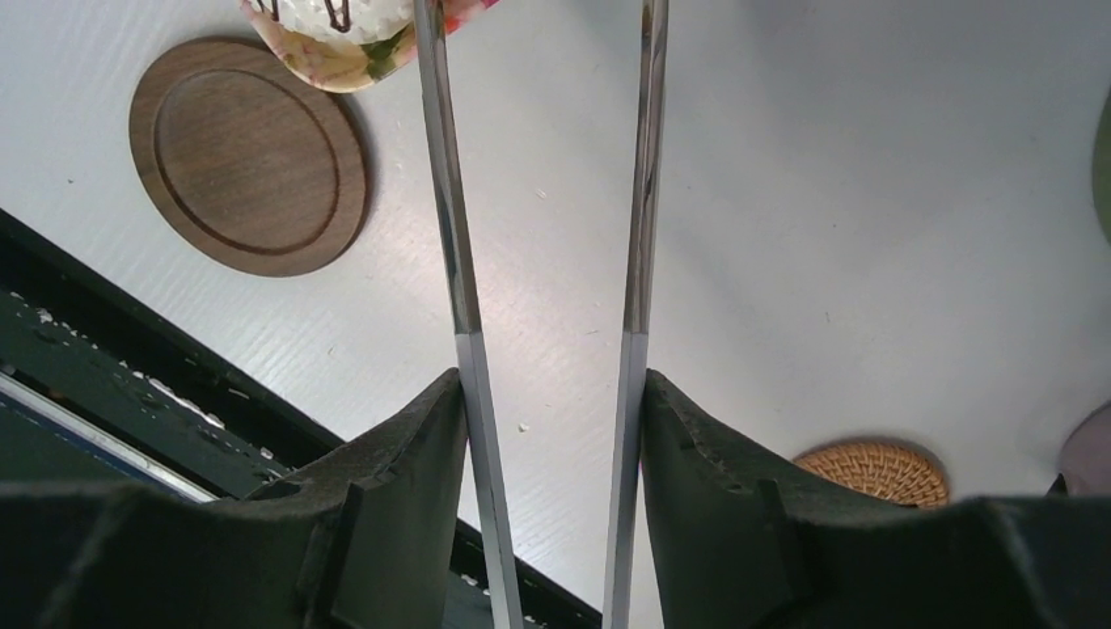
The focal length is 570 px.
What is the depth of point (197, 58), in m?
0.194
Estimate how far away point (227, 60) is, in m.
0.194
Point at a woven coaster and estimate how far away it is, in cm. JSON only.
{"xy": [877, 468], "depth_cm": 27.2}
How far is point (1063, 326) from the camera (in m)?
0.241
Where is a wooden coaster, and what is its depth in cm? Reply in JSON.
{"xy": [244, 144], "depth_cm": 20.8}
